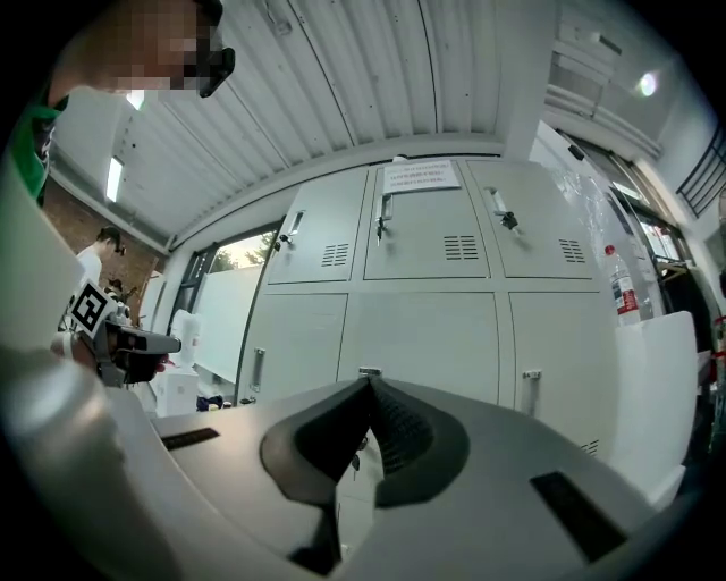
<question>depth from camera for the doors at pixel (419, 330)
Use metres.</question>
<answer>It's roughly 0.302 m from the lens.</answer>
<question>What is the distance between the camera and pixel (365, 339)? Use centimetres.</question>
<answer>Its depth is about 32.4 cm.</answer>
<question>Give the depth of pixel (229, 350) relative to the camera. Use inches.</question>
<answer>It's 56.9 in away.</answer>
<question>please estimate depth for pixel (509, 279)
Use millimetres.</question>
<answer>281 mm from the camera.</answer>
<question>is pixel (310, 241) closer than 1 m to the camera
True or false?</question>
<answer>True</answer>
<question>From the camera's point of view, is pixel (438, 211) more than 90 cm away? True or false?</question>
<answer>False</answer>
